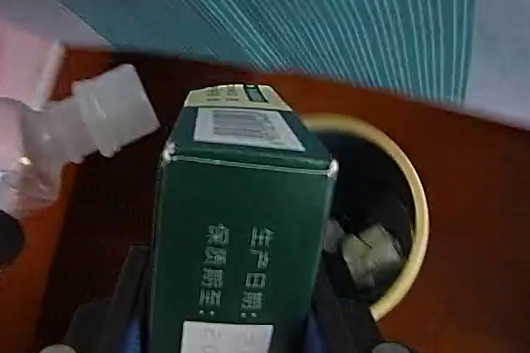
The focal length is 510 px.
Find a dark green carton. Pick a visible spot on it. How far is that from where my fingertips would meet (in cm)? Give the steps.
Where the fingertips would meet: pixel (225, 267), depth ≈ 12.9 cm
Dark green carton: pixel (237, 287), depth ≈ 9.1 cm
Ahead = object depth - fingertip depth = 9.1 - 12.9 = -3.8 cm
Right of the fingertips ≈ 0.2 cm
Down from the fingertips ≈ -0.7 cm
Total distance = √(ahead² + right² + down²) = √((-3.8)² + 0.2² + (-0.7)²) = 3.9 cm
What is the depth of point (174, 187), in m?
0.09
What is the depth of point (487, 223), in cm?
66.1
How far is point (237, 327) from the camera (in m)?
0.09
